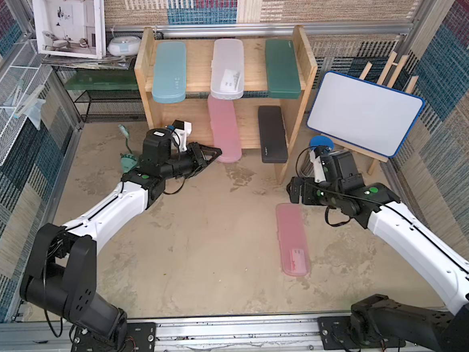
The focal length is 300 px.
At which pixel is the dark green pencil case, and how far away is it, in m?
(283, 81), 0.699 m
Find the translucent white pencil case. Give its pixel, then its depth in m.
(227, 72), 0.704 m
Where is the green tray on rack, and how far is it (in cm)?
(84, 80), 100.4 cm
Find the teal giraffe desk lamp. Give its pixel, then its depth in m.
(124, 131), 0.874 m
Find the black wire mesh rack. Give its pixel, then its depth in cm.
(94, 105), 120.7 cm
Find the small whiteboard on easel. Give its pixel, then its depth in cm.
(369, 120), 92.9 cm
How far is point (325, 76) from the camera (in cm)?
99.5
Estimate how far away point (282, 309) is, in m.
0.80
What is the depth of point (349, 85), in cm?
96.1
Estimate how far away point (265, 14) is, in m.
0.95
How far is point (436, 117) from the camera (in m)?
0.90
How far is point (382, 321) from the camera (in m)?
0.61
